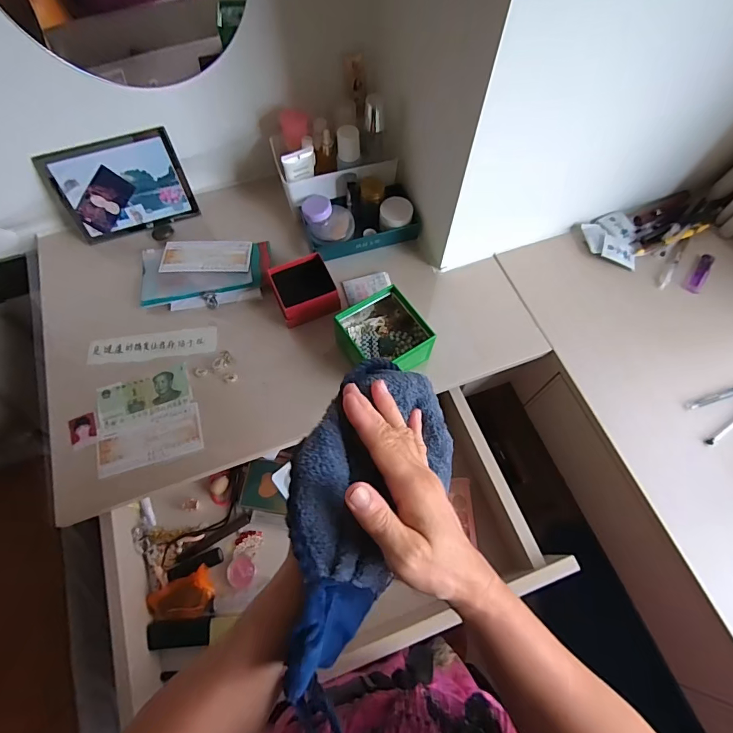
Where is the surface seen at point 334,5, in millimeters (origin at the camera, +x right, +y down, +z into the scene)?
(-45, -499, 577)

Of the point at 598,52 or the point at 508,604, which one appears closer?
the point at 508,604

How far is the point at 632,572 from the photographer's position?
24.51 inches

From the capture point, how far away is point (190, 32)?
1.252 m

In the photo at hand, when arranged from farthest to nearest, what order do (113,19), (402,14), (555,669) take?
(113,19) > (402,14) > (555,669)

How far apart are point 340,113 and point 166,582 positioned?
2.541 feet

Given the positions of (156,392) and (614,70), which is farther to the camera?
(614,70)

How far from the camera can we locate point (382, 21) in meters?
0.587

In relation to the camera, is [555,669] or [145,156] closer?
[555,669]

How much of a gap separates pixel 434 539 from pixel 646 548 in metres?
0.497

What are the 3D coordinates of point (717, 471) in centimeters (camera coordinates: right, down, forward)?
(46.7, 14.0, 55.5)

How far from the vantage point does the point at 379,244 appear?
0.697 meters

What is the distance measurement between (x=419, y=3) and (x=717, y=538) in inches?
30.20

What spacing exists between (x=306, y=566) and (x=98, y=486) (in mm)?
421

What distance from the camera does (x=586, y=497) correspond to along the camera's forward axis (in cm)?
69.1

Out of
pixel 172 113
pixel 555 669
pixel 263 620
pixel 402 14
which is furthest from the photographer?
pixel 172 113

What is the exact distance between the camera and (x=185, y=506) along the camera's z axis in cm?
64.3

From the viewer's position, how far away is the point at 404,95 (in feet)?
2.011

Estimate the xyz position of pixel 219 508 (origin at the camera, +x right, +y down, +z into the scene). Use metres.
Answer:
(-0.232, 0.224, 0.660)

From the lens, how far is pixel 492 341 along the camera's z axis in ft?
2.157

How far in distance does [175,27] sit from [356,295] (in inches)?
46.18

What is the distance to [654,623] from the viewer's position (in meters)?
0.609

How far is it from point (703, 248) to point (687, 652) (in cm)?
61.9
